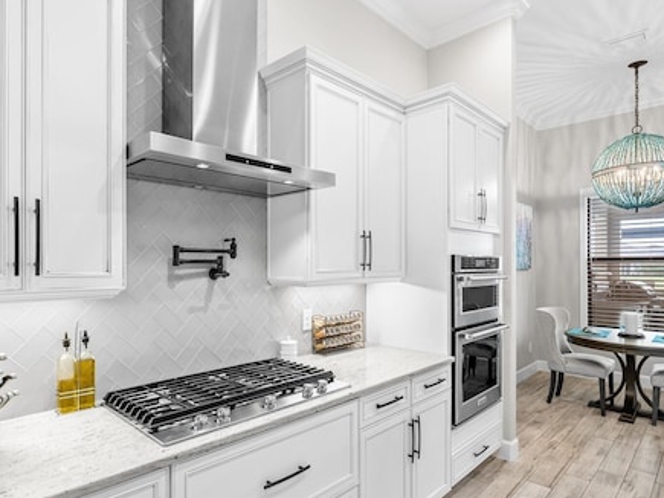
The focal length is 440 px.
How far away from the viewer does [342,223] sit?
7.80 feet

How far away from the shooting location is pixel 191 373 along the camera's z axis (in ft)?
6.40

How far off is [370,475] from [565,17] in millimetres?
3512

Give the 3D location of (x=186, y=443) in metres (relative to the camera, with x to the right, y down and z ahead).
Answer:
(-0.46, 0.61, 1.31)

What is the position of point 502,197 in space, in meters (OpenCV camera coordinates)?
(1.24, -0.37, 3.35)

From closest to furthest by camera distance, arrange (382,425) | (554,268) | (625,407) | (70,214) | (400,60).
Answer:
(70,214) < (382,425) < (400,60) < (625,407) < (554,268)

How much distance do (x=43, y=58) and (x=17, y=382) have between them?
110 cm

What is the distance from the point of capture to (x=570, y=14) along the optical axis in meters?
3.45

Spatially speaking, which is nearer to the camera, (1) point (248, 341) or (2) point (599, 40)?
(1) point (248, 341)

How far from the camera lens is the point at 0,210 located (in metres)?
1.19

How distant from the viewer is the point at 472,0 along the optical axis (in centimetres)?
326

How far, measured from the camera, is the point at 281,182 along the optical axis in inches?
80.1

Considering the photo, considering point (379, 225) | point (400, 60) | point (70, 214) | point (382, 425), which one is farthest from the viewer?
point (400, 60)

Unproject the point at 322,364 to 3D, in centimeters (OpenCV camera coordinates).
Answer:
(-6, 64, 241)

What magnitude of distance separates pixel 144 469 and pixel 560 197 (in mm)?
5770

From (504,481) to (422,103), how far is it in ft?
8.27

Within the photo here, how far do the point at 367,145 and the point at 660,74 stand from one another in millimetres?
3656

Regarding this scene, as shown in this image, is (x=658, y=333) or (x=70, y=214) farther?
(x=658, y=333)

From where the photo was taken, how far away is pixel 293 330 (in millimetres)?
2507

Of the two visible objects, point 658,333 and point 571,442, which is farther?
point 658,333

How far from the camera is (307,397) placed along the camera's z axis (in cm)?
177

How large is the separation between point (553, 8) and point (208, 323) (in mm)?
3313

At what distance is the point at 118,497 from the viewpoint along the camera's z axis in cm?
112
